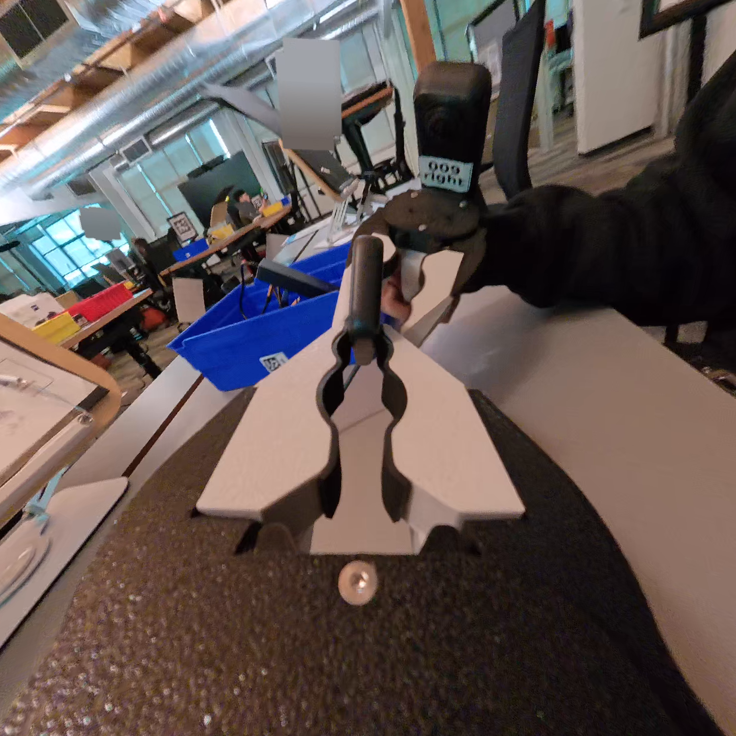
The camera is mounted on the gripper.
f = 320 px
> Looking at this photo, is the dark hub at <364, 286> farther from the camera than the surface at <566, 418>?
no
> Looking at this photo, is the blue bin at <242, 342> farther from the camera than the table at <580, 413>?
yes
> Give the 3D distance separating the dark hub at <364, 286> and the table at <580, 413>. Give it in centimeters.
21.0 cm
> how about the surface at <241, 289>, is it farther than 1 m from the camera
no
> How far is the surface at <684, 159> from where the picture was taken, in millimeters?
268 mm
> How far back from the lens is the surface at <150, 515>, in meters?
0.063 m
